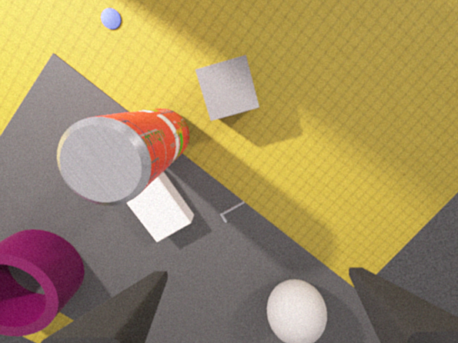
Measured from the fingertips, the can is 99 millimetres away.
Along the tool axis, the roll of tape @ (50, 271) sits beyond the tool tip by 116 millimetres.
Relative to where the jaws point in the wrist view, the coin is 162 millimetres up.
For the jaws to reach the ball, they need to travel 45 millimetres to the right, 125 millimetres down and 110 millimetres forward.
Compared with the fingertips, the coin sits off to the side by 135 millimetres to the left.
